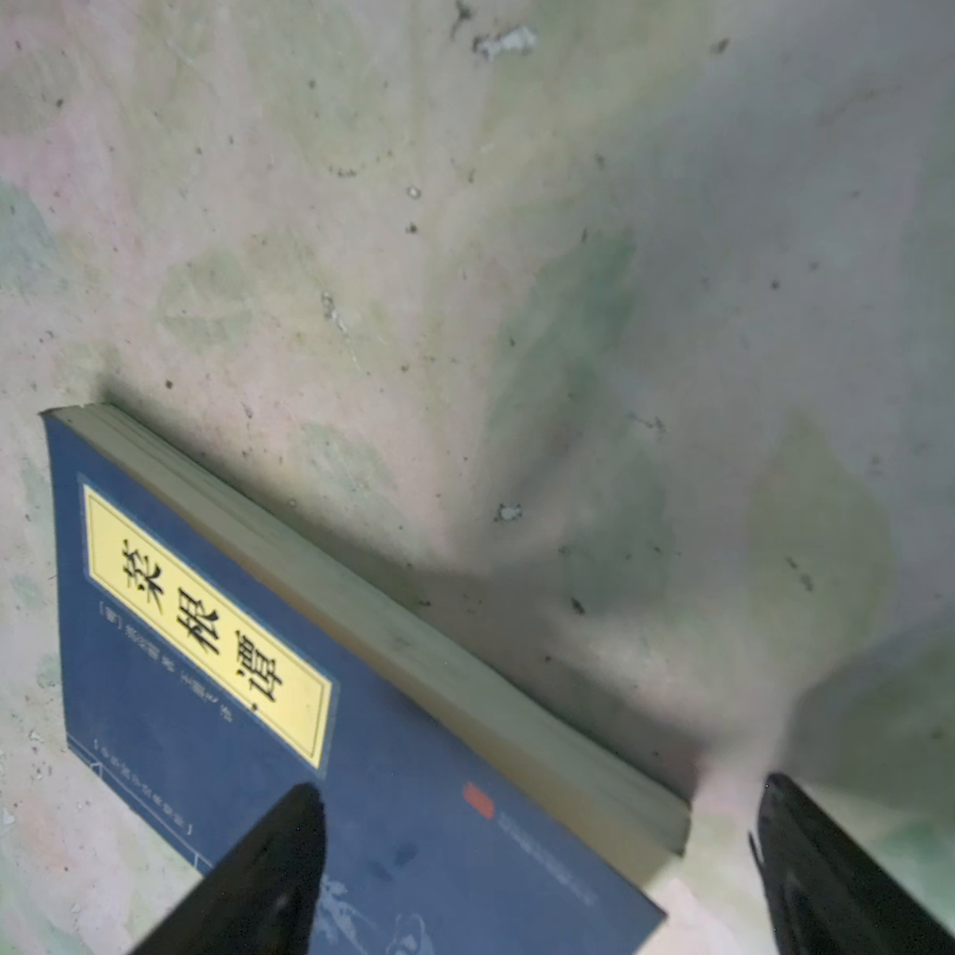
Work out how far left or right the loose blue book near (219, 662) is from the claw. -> Laterally, the loose blue book near (219, 662) lies away from the gripper tips by 7.7 centimetres to the left.
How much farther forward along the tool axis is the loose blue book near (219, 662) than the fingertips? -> Along the tool axis, the loose blue book near (219, 662) sits beyond the tool tip by 4.2 centimetres.
